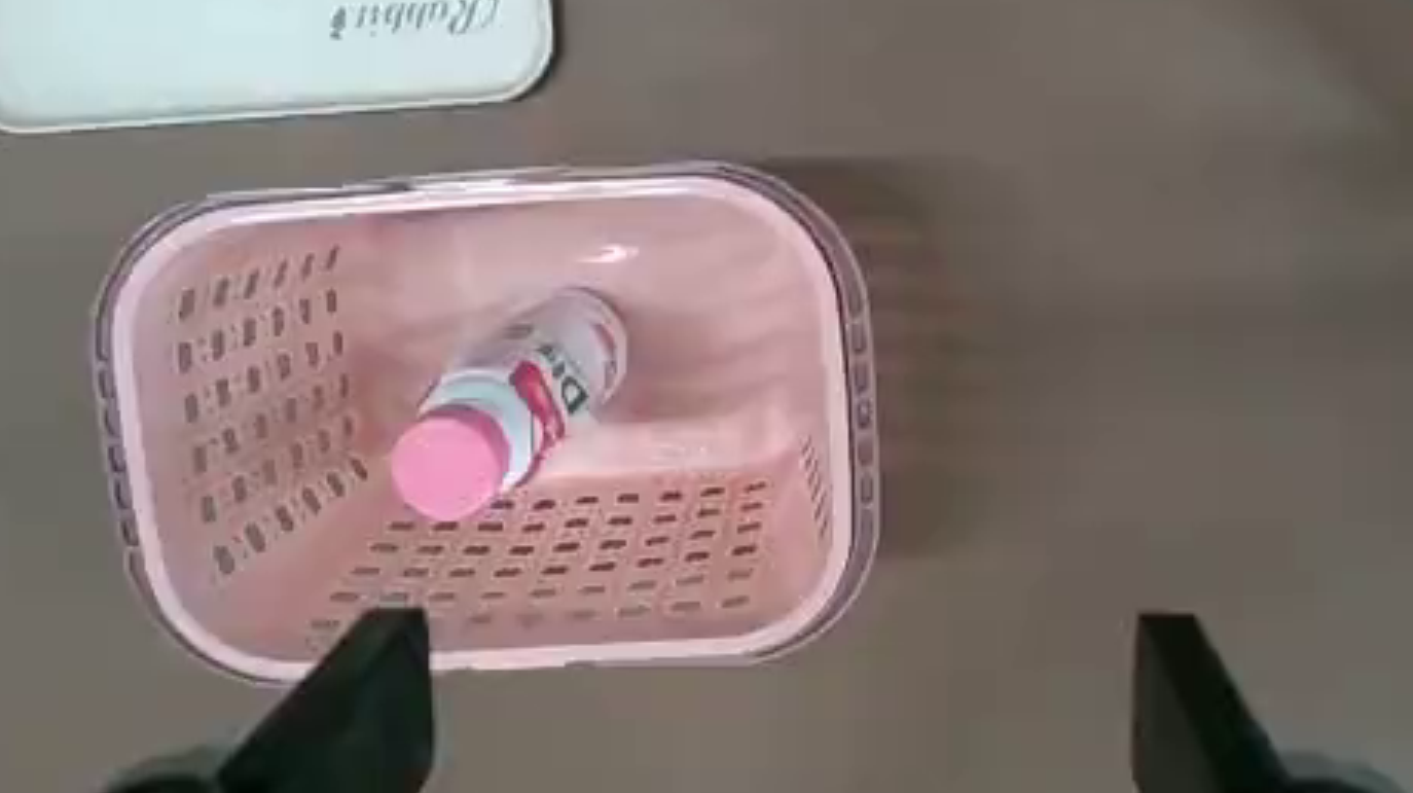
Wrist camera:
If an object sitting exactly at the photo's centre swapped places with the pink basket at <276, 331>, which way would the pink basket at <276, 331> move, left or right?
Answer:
right
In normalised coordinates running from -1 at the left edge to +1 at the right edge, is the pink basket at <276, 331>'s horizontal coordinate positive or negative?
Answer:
negative
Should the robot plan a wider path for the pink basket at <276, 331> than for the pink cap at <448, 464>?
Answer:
yes
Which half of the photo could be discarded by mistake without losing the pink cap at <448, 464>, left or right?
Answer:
right
